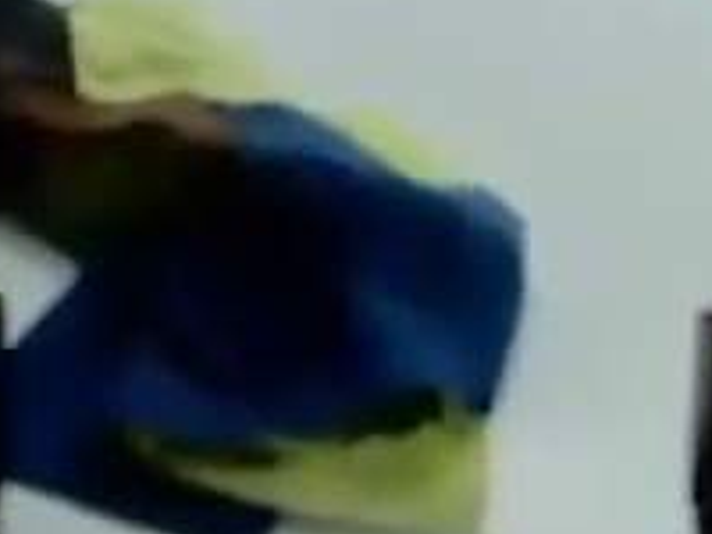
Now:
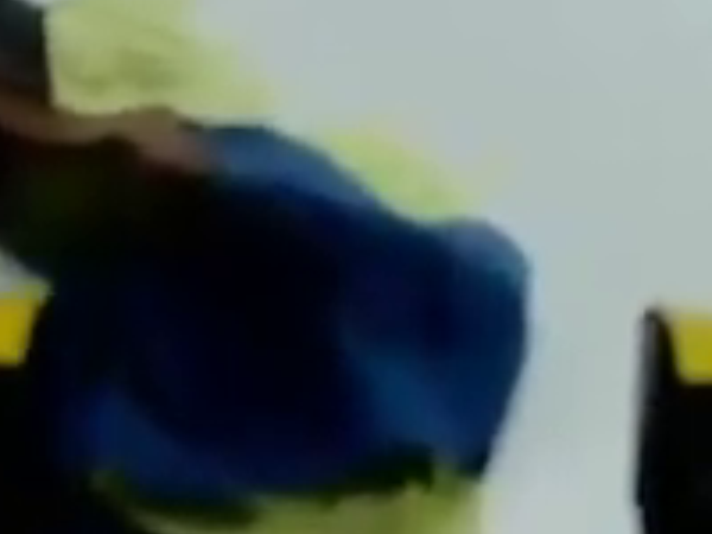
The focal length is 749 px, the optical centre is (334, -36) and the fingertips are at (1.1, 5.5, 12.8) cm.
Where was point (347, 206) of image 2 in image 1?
[364, 173]
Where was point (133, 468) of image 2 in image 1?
[164, 421]
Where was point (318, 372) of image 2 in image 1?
[336, 325]
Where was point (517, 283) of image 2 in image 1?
[513, 239]
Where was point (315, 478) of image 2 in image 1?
[335, 422]
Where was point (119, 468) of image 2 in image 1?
[150, 422]
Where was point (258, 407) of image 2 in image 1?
[282, 358]
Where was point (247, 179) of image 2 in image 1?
[271, 151]
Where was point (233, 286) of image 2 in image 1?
[257, 251]
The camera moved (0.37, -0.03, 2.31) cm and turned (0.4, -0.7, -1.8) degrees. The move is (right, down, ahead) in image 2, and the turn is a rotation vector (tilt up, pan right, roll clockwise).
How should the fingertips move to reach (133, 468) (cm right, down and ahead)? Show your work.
In image 1: (164, 421)
Lens distortion: too large to triangulate
Estimated depth ≈ 14.9 cm
Right of the camera ≈ -4.9 cm
Down from the camera ≈ 12.4 cm
Offset = (right, down, depth) − fingertips = (-4.9, 12.4, 14.9) − (1.1, 5.5, 12.8) = (-6.0, 6.9, 2.1) cm
If I closed now, would that point be between the fingertips? no
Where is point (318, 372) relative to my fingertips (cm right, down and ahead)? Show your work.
In image 1: (336, 325)
Lens distortion: too large to triangulate
Estimated depth ≈ 15.7 cm
Right of the camera ≈ -0.4 cm
Down from the camera ≈ 9.6 cm
Offset = (right, down, depth) − fingertips = (-0.4, 9.6, 15.7) − (1.1, 5.5, 12.8) = (-1.5, 4.1, 2.9) cm
If I closed now, would that point be between the fingertips? no
